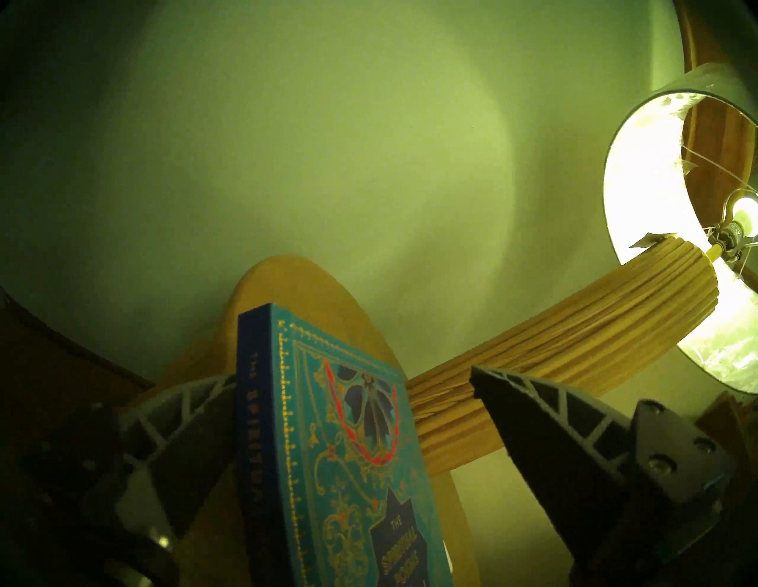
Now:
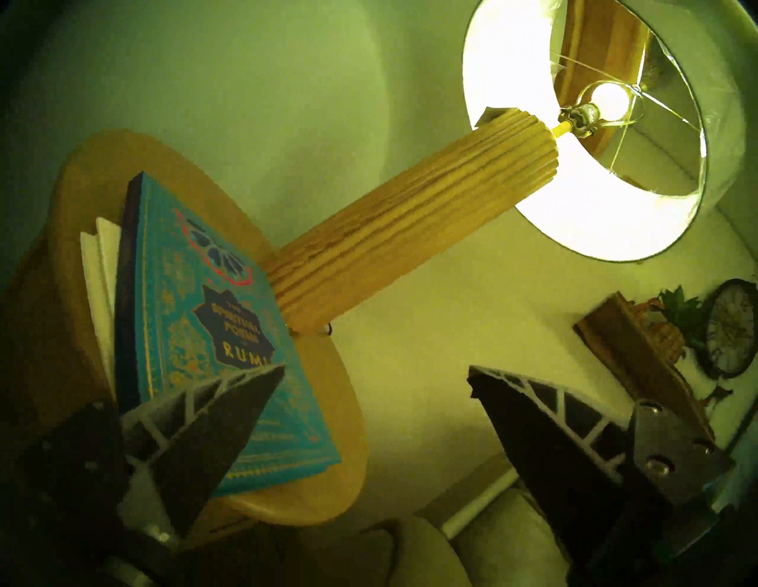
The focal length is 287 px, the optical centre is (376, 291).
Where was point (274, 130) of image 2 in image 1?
[399, 231]
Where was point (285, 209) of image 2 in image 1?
[398, 300]
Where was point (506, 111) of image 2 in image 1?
[667, 239]
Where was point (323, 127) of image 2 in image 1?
[447, 227]
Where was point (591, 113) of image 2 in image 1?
[737, 233]
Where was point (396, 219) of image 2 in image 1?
[556, 369]
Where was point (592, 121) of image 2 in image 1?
[738, 242]
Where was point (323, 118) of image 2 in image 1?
[448, 218]
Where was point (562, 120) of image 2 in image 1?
[713, 242]
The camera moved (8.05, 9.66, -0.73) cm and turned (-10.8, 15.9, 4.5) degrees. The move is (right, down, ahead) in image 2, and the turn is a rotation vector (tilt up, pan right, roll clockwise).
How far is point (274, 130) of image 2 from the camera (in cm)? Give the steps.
Match in image 1: (399, 231)
Lens distortion: too large to triangulate
Estimated depth ≈ 53.6 cm
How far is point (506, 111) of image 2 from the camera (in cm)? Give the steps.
Match in image 1: (667, 239)
Lens distortion: too large to triangulate
Estimated depth ≈ 36.1 cm
